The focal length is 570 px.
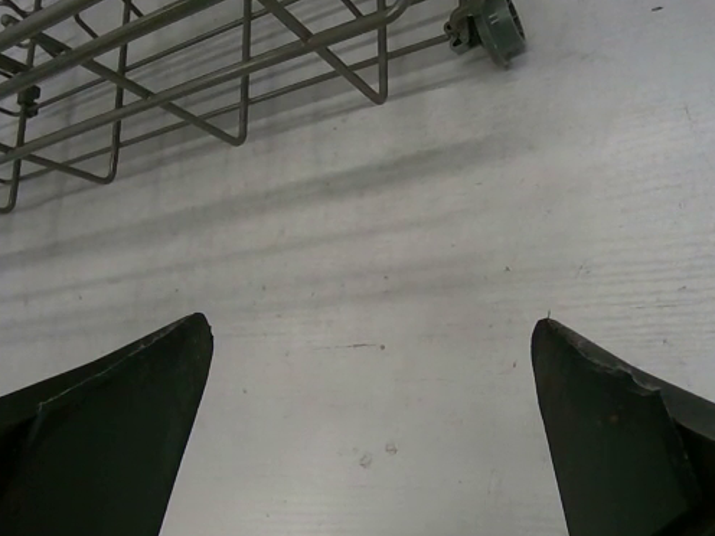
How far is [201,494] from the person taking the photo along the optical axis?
1.061ft

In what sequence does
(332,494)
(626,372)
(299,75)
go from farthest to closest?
(299,75)
(332,494)
(626,372)

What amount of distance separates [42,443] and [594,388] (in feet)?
0.299

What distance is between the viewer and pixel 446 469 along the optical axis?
25.4 cm

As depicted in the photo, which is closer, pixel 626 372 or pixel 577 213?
pixel 626 372

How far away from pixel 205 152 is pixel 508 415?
0.256m

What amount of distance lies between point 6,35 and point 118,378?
178 millimetres

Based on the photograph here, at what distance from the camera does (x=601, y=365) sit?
0.343 ft

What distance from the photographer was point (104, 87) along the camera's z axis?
449mm

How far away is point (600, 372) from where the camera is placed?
0.102 meters

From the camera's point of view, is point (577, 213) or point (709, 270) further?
point (577, 213)

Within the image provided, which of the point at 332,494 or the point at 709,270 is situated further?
the point at 332,494

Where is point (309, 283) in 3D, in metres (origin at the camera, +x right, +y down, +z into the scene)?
(-0.026, 0.008, 0.313)

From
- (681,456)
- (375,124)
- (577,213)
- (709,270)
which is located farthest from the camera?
(375,124)

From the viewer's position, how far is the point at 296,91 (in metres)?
0.347

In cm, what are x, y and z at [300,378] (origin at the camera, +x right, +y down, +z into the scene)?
(-3.0, 5.9, 30.4)

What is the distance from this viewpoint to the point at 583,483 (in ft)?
0.357

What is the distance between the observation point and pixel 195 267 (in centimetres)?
36.1

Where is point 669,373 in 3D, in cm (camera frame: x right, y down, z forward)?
(12.3, 4.2, 21.4)

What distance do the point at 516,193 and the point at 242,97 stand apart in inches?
7.45

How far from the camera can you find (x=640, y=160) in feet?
0.771

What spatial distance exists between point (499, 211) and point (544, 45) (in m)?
0.085

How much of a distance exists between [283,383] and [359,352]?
50 millimetres
